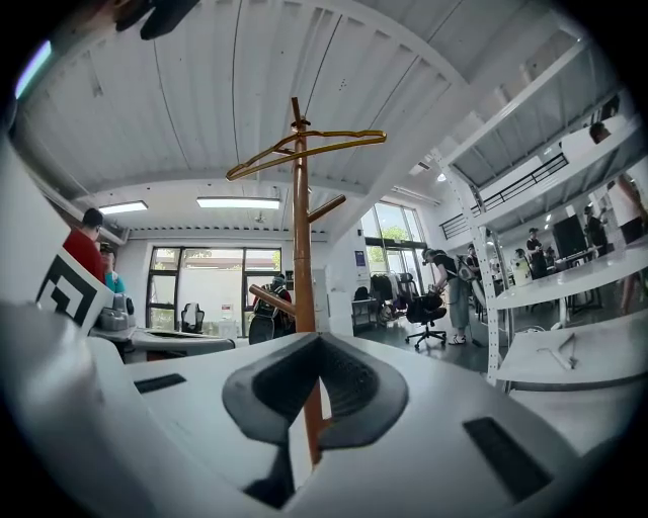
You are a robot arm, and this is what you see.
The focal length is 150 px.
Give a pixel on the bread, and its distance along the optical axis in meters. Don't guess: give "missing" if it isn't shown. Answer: missing
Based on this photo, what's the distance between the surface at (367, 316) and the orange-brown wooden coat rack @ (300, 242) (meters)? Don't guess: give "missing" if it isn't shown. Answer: The distance of the surface at (367, 316) from the orange-brown wooden coat rack @ (300, 242) is about 3.95 m.
